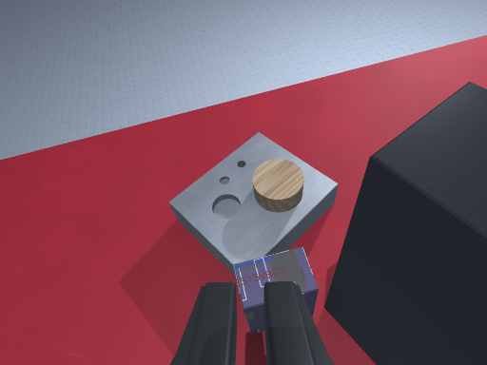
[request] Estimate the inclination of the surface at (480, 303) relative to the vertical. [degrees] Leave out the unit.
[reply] 0
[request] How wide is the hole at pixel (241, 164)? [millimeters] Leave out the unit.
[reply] 9
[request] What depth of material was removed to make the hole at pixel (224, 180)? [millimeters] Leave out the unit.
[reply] 4
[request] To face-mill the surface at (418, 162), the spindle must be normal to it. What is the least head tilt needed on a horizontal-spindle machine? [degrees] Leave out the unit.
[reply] 90
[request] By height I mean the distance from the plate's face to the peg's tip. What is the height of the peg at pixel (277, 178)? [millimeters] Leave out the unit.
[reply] 20
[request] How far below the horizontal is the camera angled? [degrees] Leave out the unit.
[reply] 53
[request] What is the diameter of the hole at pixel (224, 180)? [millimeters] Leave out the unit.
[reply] 10
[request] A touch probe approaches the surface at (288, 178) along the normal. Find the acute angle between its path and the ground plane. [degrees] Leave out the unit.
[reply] 90
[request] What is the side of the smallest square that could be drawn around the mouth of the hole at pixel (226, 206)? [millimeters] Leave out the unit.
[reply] 26
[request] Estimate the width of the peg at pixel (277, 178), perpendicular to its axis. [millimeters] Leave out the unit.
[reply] 43
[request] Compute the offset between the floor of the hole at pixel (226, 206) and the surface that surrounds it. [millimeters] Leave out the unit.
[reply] 8
